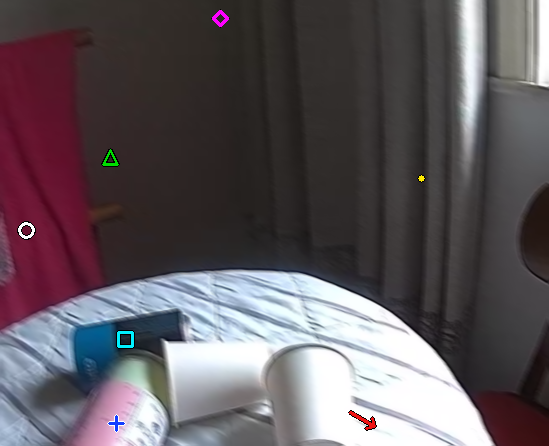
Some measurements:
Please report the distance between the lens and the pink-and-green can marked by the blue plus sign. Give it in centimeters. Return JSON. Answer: {"result_cm": 33.0}
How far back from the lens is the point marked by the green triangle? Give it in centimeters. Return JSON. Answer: {"result_cm": 153.5}
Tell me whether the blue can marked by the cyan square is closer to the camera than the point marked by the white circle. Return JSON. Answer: {"result": true}
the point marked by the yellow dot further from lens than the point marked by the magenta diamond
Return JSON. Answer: {"result": false}
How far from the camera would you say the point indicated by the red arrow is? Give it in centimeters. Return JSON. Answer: {"result_cm": 38.4}
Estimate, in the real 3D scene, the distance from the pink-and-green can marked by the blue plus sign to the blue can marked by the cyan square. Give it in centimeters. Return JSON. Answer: {"result_cm": 12.4}
